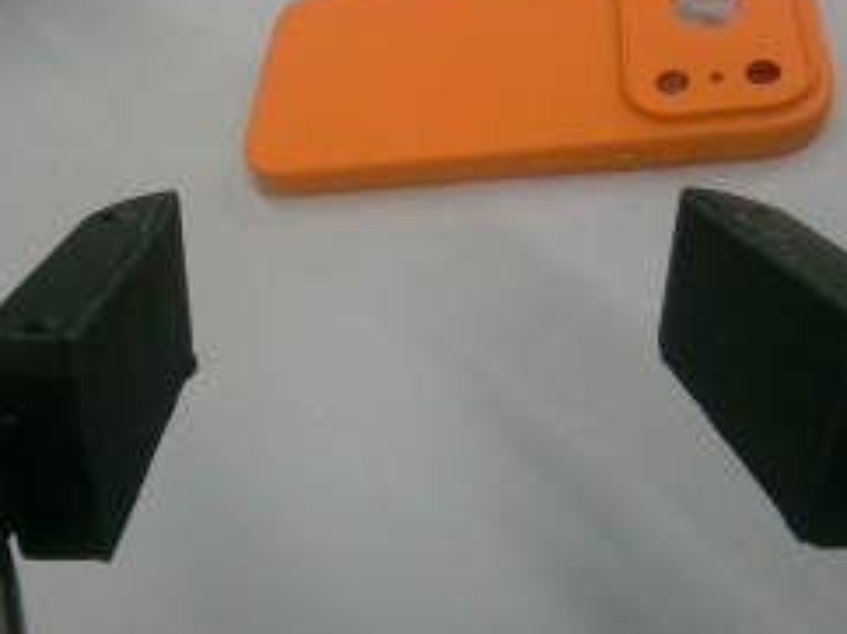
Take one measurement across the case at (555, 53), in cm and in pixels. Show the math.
Actual size: about 15.2 cm
Edge pixels: (261, 78), (822, 32)
Size in the image = sqrt((822 - 261)^2 + (78 - 32)^2) = 563 px
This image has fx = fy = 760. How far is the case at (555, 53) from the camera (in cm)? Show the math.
Distance = focal length * actual size / size in the image = 760 * 15.2 / 563 = 20.5 cm
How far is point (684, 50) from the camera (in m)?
0.190
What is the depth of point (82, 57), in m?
0.290
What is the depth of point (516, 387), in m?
0.171
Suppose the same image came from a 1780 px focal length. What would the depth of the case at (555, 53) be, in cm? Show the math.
Distance = focal length * actual size / size in the image = 1780 * 15.2 / 563 = 48.1 cm
